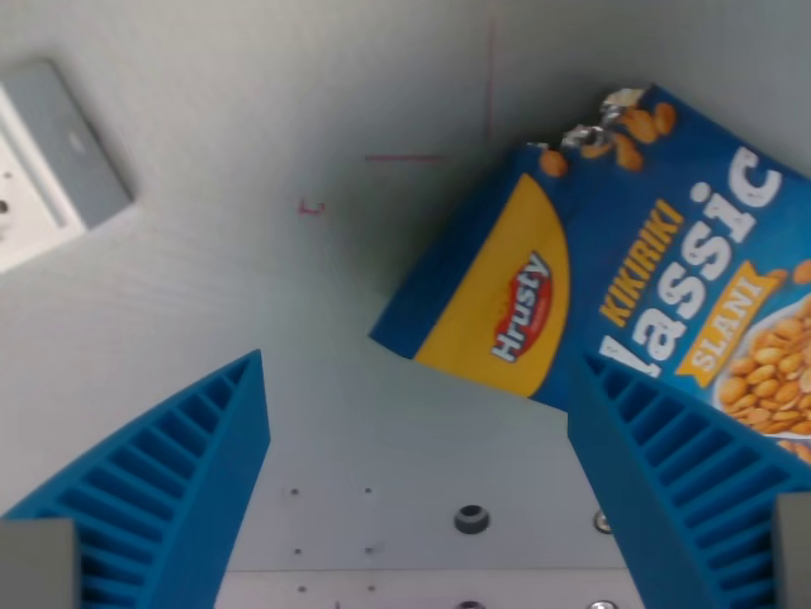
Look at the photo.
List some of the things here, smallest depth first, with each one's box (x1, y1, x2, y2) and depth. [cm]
white plastic box: [0, 61, 129, 273]; 27.6 cm
blue peanut snack bag: [371, 86, 811, 462]; 29.6 cm

